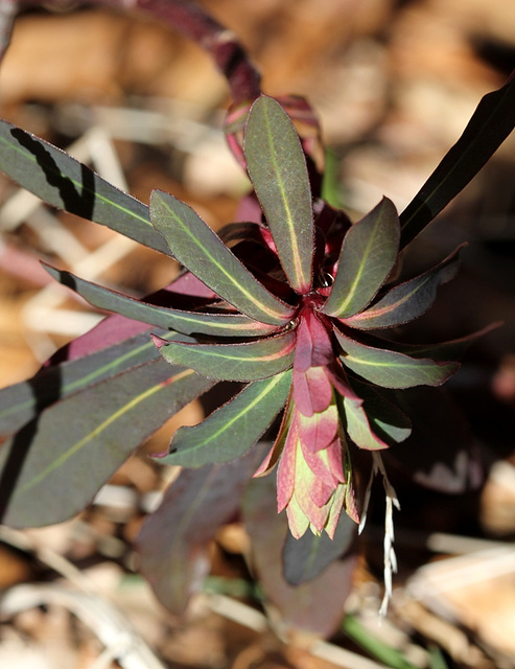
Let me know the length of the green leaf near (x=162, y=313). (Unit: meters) Around 0.04 meters.
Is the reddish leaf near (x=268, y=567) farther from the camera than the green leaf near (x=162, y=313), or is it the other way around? The reddish leaf.
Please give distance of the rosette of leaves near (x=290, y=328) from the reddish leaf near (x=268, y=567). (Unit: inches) Around 3 inches.
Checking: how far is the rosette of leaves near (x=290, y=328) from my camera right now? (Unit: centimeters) Around 20 centimeters.
